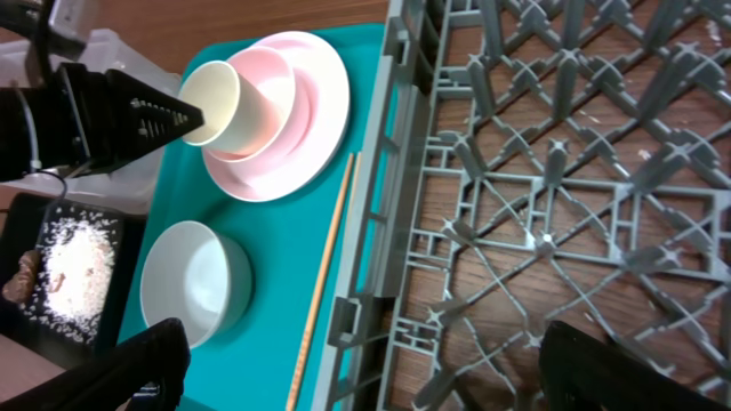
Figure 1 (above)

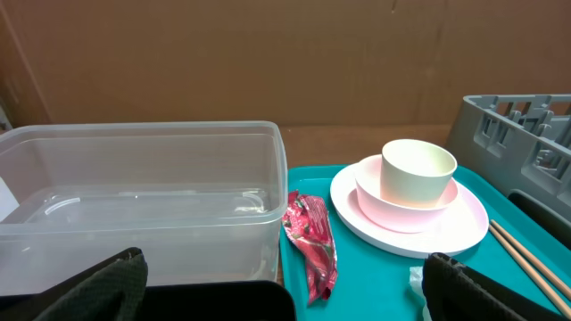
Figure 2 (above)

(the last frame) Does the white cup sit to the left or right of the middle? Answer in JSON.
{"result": "right"}
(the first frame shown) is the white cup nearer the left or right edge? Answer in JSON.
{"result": "left"}
